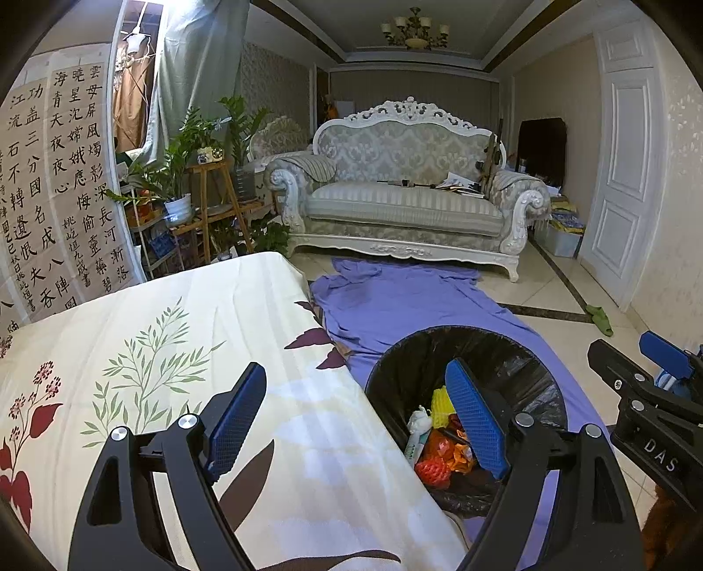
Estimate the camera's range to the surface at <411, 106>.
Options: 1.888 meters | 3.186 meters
1.888 meters
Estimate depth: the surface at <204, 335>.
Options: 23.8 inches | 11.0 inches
11.0 inches
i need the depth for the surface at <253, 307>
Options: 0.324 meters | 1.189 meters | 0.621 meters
0.324 meters
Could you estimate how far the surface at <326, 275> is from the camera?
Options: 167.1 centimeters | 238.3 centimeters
167.1 centimeters
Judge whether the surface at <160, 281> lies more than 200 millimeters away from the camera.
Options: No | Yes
Yes
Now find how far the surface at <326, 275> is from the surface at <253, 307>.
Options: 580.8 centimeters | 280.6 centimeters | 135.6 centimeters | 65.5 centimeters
135.6 centimeters
